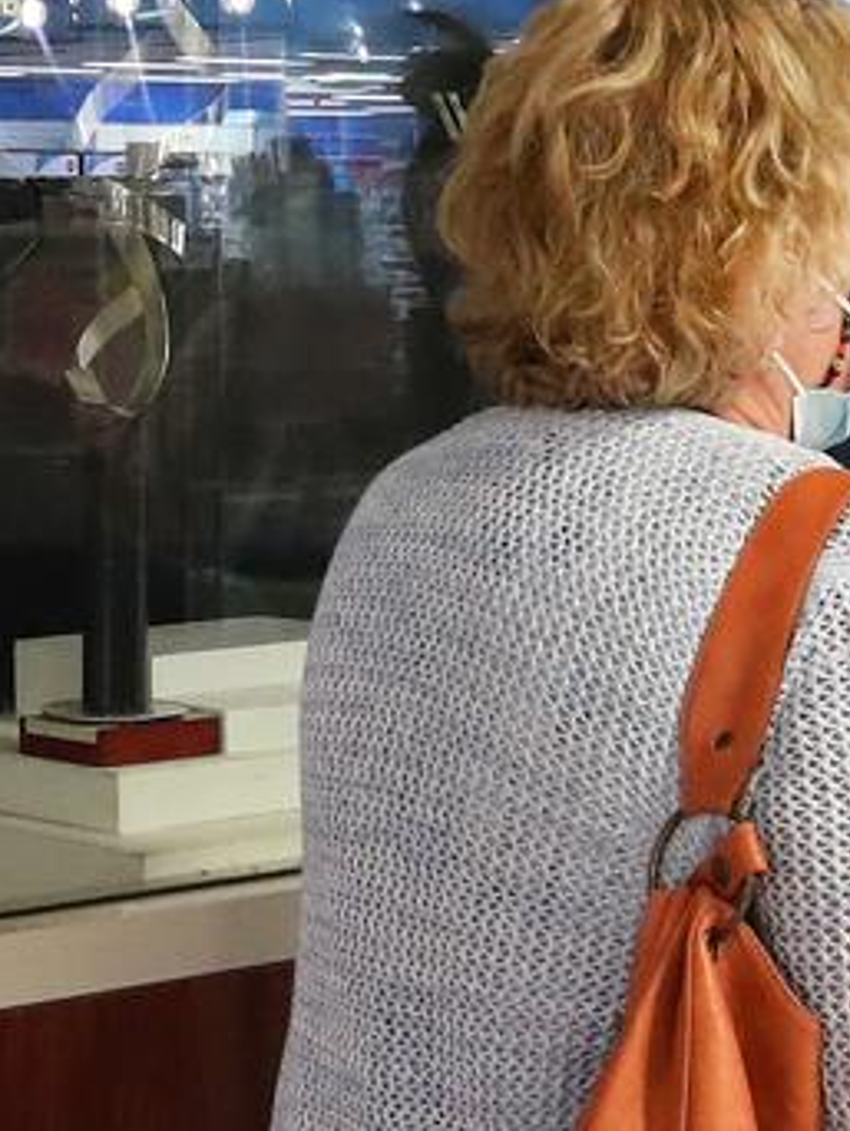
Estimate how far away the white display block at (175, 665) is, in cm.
299.6
